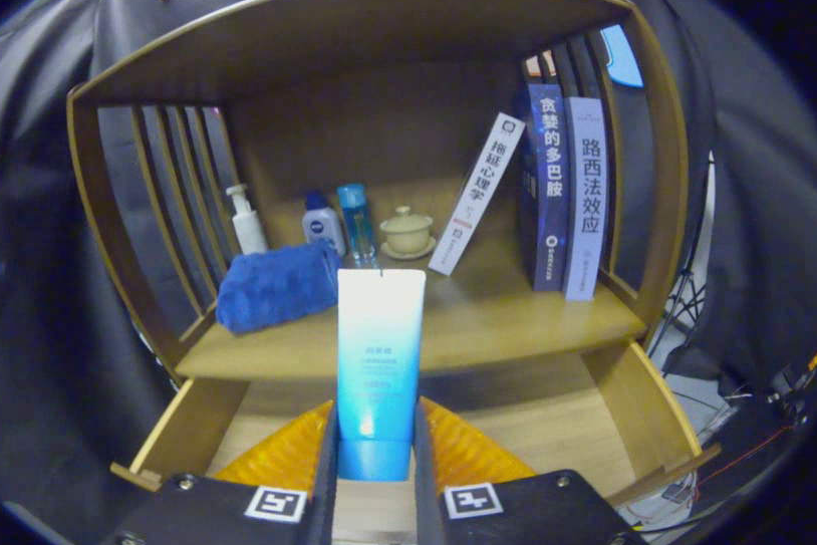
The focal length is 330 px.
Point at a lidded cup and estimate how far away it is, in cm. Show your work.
Position in the image: (407, 231)
Edges: (378, 233), (432, 233)
Size in the image = 432 − 378 = 54 px
Real size ≈ 8.1 cm
Distance from the camera = focal length × real size / size in the image = 330 × 8.1 / 54 = 49.5 cm
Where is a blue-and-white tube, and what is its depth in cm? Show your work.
Position in the image: (379, 368)
Edges: (336, 374), (417, 375)
Size in the image = √((417 − 336)² + (375 − 374)²) = 81 px
Real size ≈ 3.4 cm
Distance from the camera = focal length × real size / size in the image = 330 × 3.4 / 81 = 13.9 cm
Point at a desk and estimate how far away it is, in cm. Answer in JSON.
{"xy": [512, 322], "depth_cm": 32.9}
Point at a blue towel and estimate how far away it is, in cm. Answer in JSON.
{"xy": [277, 287], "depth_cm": 38.0}
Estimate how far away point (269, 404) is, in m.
0.411
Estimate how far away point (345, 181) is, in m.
0.549
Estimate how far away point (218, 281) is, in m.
0.454
